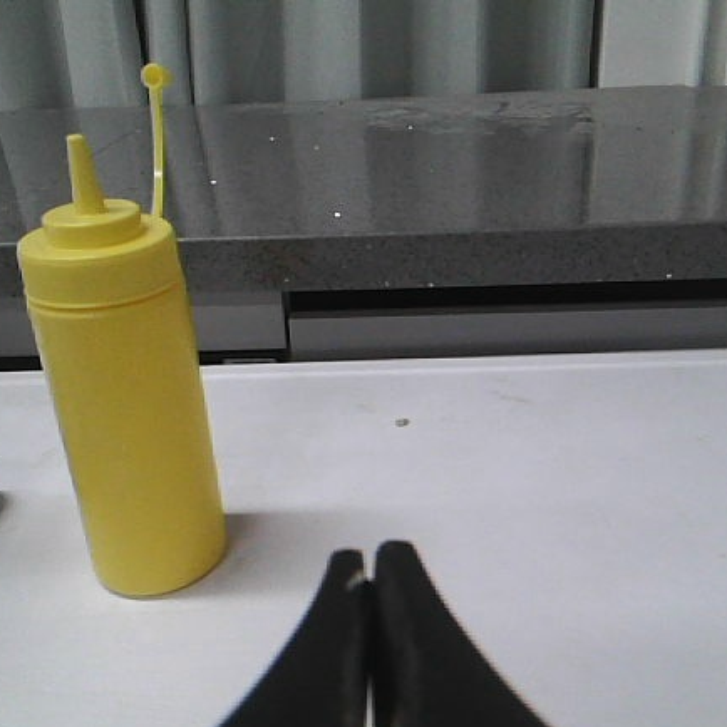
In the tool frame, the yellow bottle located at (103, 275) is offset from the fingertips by 10.0 centimeters left, 0.2 centimeters up and 19.9 centimeters forward.
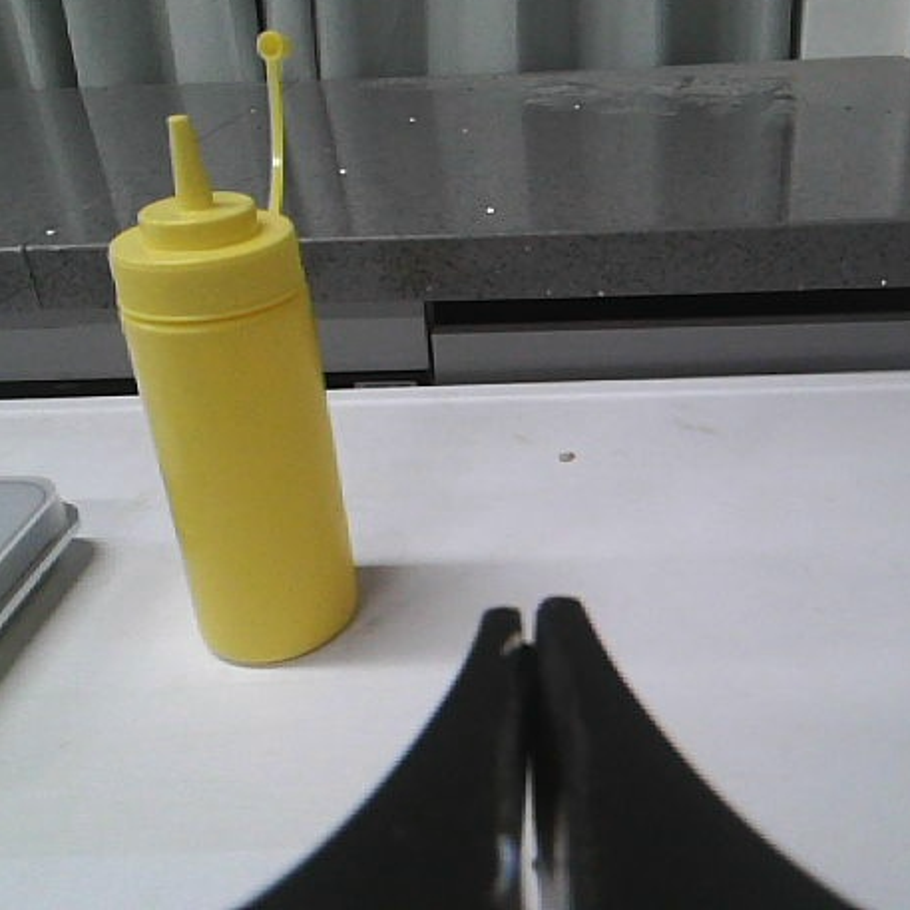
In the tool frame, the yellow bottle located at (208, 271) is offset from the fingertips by 10.1 centimeters left, 0.6 centimeters up and 19.8 centimeters forward.
